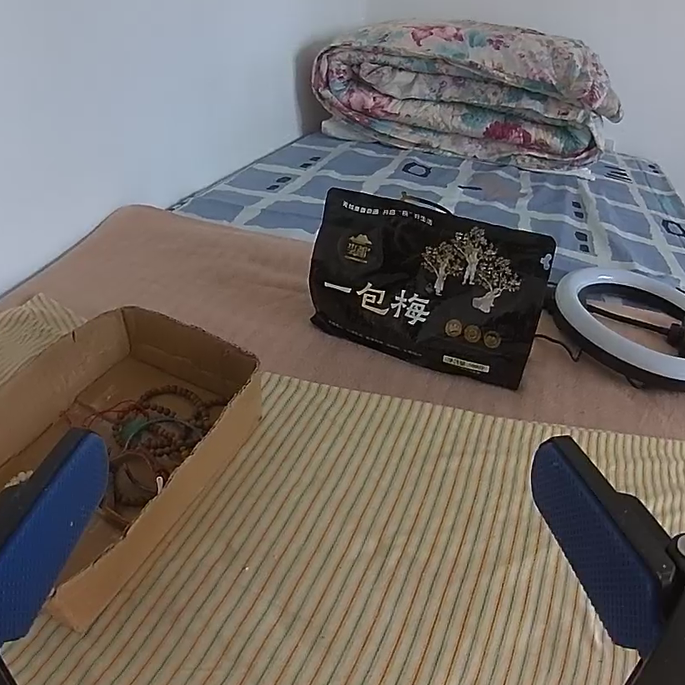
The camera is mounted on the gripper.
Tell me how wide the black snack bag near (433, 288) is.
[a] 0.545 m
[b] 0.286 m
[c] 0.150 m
c
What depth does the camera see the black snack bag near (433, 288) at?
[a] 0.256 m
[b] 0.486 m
b
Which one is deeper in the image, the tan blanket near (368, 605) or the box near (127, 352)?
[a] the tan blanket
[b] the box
b
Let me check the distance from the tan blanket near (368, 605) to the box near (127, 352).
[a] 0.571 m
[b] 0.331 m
b
